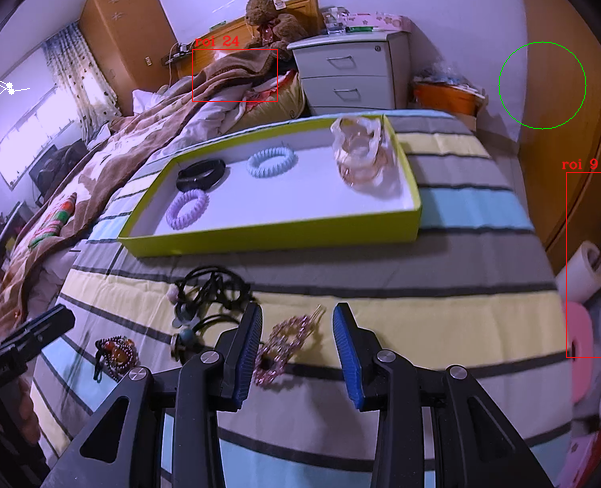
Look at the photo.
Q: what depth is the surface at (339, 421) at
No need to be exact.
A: 4 in or so.
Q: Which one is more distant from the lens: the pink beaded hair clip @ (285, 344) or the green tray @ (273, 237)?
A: The green tray is deeper.
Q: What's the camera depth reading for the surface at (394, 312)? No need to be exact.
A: Maybe 5 in.
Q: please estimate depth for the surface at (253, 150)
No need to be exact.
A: The depth is 11 in.
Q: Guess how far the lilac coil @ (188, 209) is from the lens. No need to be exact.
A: It's about 10 in away.
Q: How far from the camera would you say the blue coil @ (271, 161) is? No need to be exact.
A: I'd estimate 11 in.
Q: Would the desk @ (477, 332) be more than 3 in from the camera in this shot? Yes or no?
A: yes
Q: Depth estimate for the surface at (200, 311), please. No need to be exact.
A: Somewhere near 7 in.
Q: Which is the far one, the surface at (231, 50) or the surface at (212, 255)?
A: The surface at (231, 50) is deeper.
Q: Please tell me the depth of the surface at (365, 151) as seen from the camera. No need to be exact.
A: Maybe 7 in.
